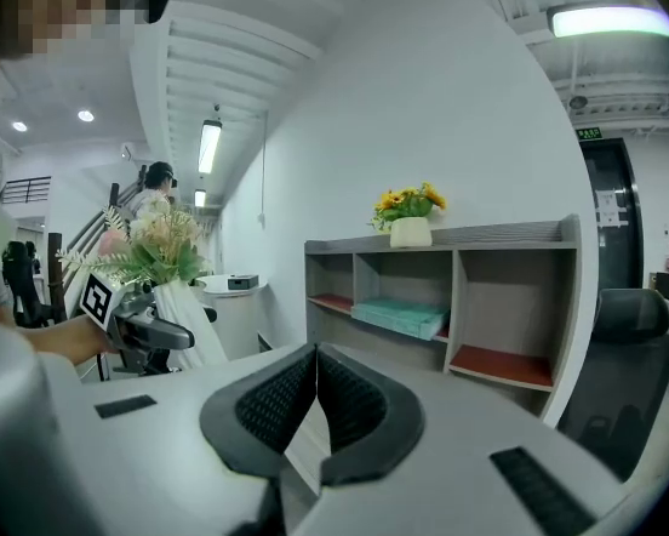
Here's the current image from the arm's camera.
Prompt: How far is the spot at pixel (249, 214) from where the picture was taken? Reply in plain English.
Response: About 184.0 centimetres.

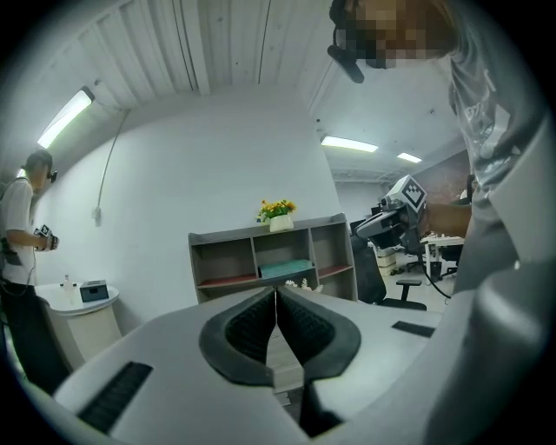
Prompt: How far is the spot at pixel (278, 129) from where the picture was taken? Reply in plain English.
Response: About 88.8 centimetres.

